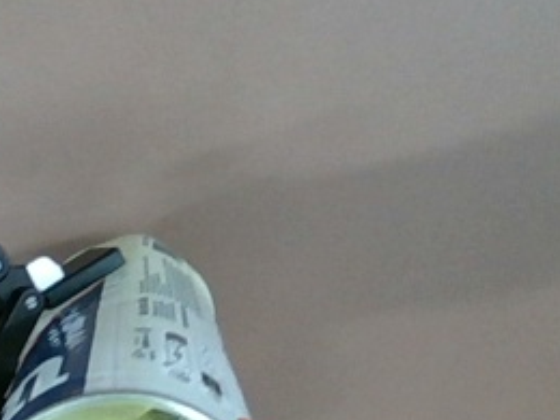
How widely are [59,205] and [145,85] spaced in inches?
2.95

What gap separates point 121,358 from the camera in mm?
208

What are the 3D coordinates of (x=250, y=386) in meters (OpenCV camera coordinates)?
(-0.016, 0.094, 0.442)

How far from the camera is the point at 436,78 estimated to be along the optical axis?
411 millimetres

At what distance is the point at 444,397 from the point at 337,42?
193 millimetres

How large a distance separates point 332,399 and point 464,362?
0.229ft

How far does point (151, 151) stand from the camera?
1.343ft

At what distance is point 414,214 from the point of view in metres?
0.426

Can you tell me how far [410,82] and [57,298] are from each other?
8.03 inches

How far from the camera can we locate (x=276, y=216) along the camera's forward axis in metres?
0.421

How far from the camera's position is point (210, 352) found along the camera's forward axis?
0.244 metres

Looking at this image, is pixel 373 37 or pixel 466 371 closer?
pixel 373 37

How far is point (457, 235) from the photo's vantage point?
0.430 meters

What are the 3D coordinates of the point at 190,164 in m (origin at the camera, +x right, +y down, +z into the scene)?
(-0.045, -0.022, 0.412)

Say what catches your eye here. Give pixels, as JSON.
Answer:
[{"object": "clear tennis-ball can", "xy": [145, 337]}]

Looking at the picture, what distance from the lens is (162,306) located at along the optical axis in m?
0.268

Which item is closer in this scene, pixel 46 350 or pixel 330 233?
pixel 46 350

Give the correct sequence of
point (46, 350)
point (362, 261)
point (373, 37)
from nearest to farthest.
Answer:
1. point (46, 350)
2. point (373, 37)
3. point (362, 261)
